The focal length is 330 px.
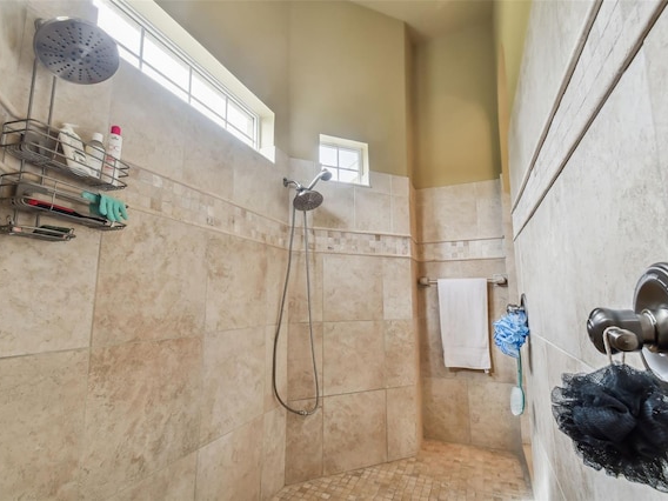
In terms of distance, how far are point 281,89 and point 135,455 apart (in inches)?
86.2

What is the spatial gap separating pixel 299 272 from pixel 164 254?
102 centimetres

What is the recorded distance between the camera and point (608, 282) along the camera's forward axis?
2.14 ft

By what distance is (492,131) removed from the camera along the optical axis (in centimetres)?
282

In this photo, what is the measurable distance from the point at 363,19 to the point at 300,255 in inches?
80.4

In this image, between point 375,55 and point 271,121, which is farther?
point 375,55

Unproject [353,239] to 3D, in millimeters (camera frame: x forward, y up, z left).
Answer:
(2460, 83, -148)

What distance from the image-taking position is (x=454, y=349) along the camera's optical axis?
2677mm

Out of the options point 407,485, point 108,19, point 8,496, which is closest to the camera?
point 8,496

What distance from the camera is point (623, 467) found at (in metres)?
0.42

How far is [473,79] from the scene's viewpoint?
293 centimetres

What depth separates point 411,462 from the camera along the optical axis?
234 centimetres

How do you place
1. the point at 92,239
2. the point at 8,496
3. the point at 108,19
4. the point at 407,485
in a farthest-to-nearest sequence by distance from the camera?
1. the point at 407,485
2. the point at 108,19
3. the point at 92,239
4. the point at 8,496

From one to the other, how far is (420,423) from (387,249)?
1.42 m

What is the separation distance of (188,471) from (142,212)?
1107 mm

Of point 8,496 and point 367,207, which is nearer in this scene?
point 8,496

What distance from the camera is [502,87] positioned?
8.29ft

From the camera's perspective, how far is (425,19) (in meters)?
2.88

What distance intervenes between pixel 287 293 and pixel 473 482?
1691mm

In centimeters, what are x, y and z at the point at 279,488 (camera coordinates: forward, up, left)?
(205, -146, 33)

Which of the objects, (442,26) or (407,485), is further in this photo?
(442,26)

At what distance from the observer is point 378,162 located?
8.70 ft

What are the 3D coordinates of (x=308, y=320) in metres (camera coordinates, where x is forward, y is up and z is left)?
(2.27, -0.48, 0.17)
